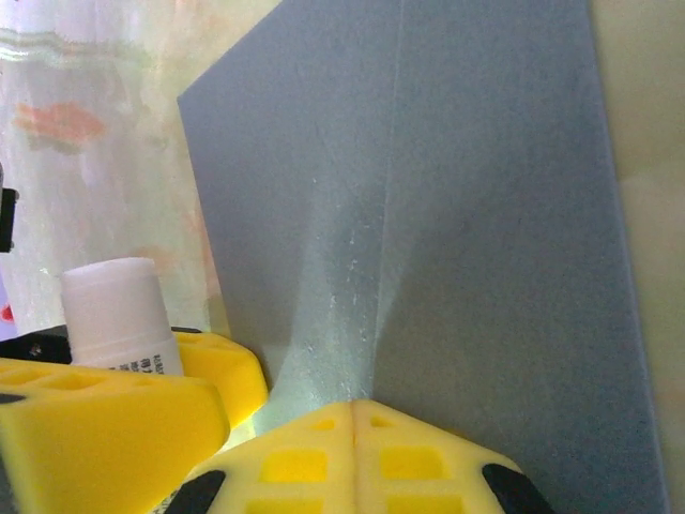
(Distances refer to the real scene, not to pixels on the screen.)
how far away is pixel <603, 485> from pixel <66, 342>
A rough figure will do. 14 cm.
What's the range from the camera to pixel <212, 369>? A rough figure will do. 12 cm.
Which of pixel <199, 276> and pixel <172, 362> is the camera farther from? Pixel <199, 276>.
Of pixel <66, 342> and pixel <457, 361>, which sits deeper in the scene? Pixel <66, 342>.
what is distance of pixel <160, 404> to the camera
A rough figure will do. 9 cm.
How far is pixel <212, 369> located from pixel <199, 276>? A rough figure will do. 4 cm.
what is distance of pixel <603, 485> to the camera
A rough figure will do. 6 cm.
